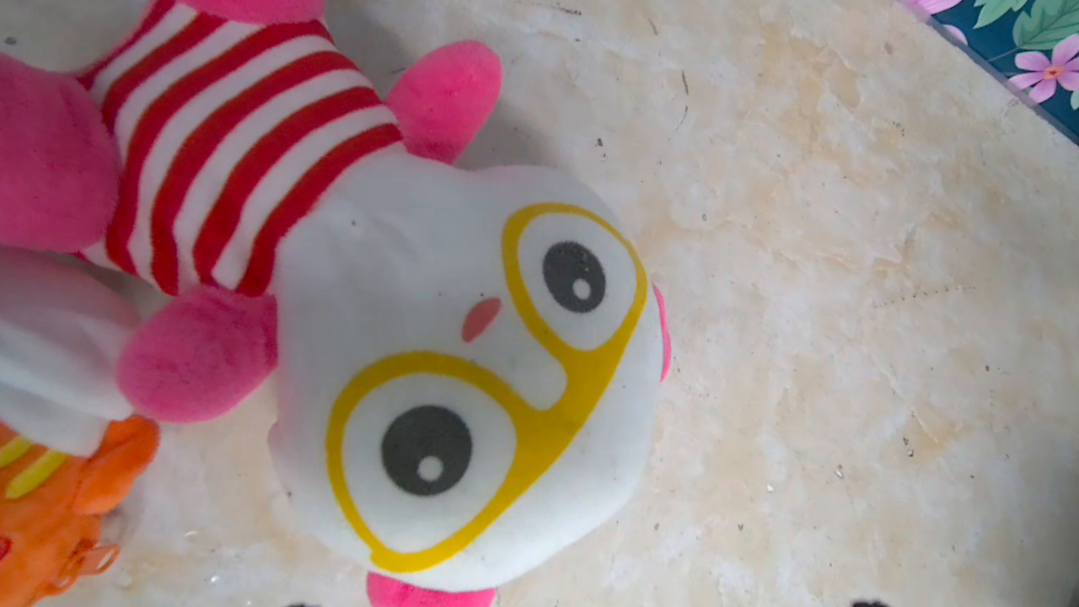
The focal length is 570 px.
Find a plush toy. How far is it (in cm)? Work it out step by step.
Pixel: (451, 307)
Opposite edges: (114, 48), (602, 520)
Apparent size = √((602 - 114)² + (520 - 48)²) = 679 px
True size ≈ 17.2 cm
Distance = focal length · true size / apparent size = 570 · 17.2 / 679 = 14.4 cm
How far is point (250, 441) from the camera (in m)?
0.186
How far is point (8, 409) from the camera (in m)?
0.124
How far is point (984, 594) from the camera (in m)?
0.317
